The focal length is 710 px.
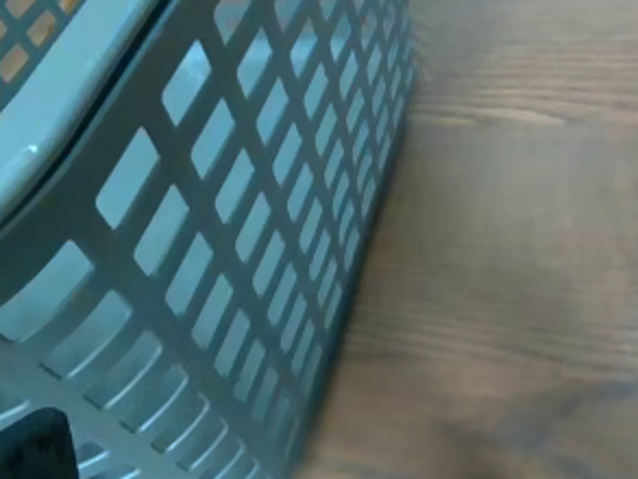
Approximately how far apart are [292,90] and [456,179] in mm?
220

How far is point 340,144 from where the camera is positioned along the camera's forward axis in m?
0.337

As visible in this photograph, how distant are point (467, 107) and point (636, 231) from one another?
15.5 centimetres

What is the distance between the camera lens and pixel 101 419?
0.686 ft

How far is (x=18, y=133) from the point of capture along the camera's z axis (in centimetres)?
13.2

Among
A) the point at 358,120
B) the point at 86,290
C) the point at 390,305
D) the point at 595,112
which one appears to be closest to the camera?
the point at 86,290

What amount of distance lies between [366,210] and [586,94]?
190mm

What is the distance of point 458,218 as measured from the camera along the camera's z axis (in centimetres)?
44.6

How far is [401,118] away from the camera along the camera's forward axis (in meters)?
0.473

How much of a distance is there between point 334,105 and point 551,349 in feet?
0.585

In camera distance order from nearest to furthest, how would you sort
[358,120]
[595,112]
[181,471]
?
[181,471] < [358,120] < [595,112]

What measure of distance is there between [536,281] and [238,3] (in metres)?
0.253

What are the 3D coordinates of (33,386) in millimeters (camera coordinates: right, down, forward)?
(-71, 36, 182)

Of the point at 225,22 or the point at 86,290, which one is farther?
the point at 225,22

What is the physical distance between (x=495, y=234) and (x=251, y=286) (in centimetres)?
21.5

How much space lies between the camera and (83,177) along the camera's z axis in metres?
0.162

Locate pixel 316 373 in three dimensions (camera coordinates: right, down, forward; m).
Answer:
(0.000, 0.067, 0.361)

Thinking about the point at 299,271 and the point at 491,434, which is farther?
the point at 491,434

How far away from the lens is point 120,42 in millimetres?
146

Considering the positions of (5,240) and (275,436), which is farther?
(275,436)

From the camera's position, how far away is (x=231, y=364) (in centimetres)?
26.1

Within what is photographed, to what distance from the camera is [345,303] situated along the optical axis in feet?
1.292

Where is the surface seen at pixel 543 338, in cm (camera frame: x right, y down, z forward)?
(12.3, 5.4, 38.3)
